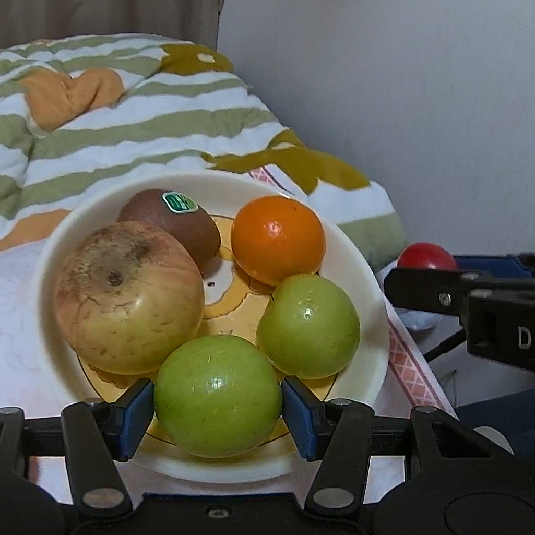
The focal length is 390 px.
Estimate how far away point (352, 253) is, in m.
0.241
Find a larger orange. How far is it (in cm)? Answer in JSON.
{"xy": [278, 239], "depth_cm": 21.9}
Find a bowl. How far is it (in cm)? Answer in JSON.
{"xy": [235, 300], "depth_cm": 23.8}
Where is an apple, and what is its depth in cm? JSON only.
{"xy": [218, 390], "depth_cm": 12.9}
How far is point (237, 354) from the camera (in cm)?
13.8
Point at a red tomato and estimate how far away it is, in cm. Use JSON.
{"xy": [421, 256], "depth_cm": 15.9}
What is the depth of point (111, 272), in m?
0.164
